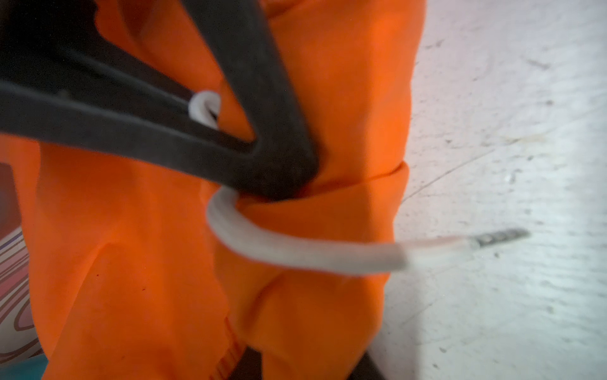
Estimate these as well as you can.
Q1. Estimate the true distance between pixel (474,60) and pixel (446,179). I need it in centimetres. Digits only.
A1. 3.8

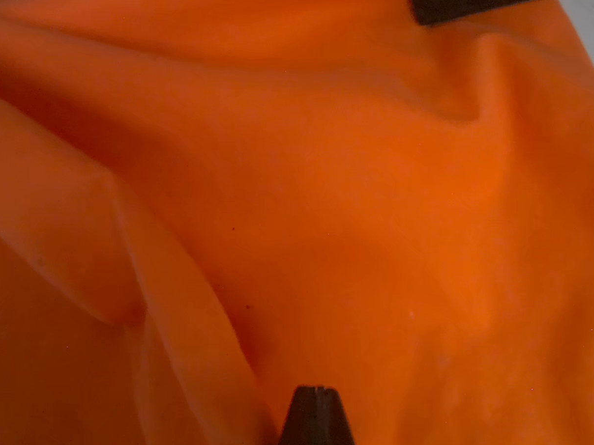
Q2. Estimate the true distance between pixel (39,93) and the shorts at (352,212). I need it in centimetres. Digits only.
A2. 13.5

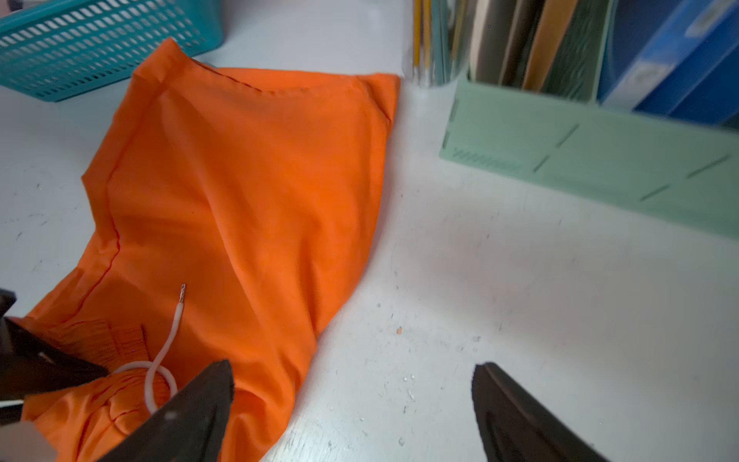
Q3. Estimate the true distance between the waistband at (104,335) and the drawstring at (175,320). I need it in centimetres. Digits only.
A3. 5.5

